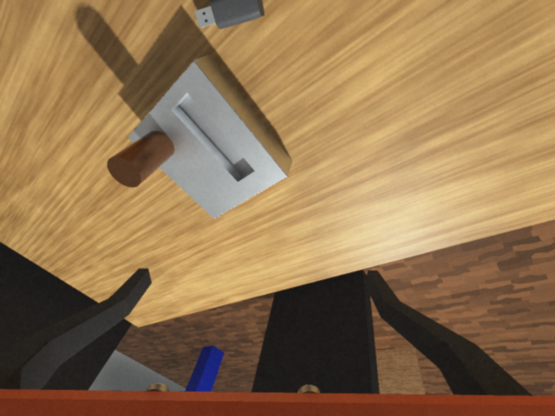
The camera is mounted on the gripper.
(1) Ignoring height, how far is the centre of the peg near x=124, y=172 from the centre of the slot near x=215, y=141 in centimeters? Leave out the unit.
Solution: 4.6
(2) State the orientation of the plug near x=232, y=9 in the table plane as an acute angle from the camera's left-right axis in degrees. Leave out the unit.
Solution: 13
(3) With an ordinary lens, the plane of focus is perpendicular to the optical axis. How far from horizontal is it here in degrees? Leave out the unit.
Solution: 40
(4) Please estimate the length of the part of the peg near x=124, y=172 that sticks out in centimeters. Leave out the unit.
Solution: 4.2
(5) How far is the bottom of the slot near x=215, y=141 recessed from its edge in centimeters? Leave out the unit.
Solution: 1.0
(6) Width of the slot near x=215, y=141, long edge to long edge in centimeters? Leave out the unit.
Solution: 1.9
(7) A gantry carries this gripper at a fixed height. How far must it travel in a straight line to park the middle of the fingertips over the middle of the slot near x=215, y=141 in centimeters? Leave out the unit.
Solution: 6.0
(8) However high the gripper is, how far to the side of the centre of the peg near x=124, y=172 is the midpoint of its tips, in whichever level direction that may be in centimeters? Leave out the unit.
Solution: 10.1
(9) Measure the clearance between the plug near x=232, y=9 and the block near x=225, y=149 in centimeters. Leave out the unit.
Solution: 1.5
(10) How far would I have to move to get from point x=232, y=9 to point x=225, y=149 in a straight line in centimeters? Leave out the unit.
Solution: 8.6
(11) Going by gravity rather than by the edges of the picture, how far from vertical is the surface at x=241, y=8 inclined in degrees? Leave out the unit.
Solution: 90
